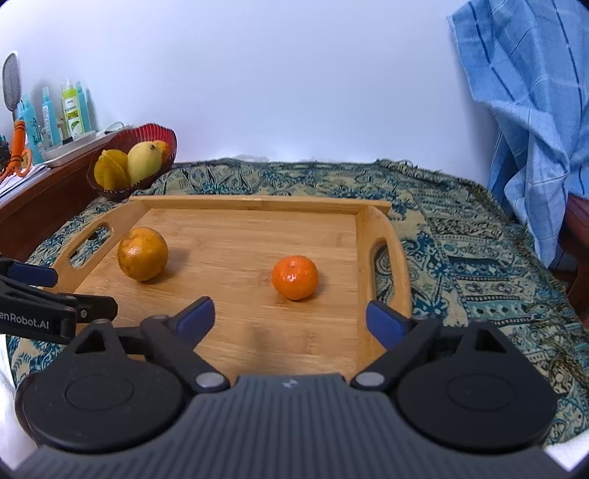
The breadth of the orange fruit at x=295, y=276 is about 0.037 m.
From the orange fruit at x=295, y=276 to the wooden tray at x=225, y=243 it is 0.113 m.
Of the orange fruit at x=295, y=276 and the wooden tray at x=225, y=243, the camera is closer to the orange fruit.
